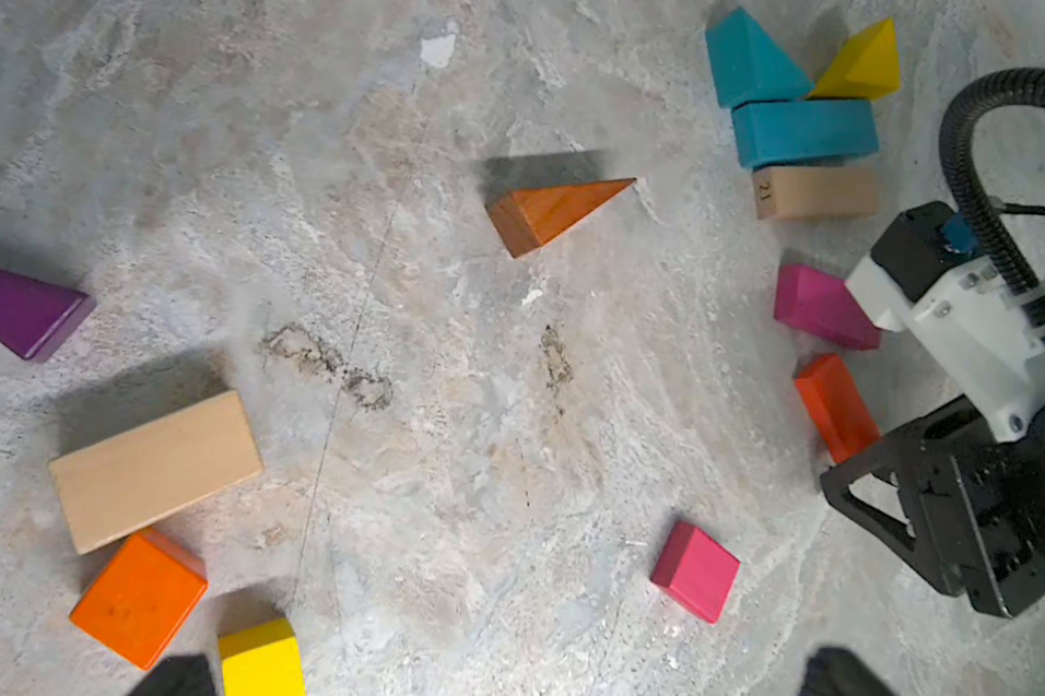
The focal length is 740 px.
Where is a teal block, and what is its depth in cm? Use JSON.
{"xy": [751, 69], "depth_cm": 36.6}
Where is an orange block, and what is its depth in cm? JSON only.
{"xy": [147, 592], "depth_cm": 23.1}
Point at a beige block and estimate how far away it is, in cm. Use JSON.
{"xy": [154, 469], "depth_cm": 23.6}
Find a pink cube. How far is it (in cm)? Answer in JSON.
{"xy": [693, 569], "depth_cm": 32.6}
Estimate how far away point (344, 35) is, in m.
0.312
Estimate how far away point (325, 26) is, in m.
0.309
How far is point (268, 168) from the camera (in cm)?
29.2
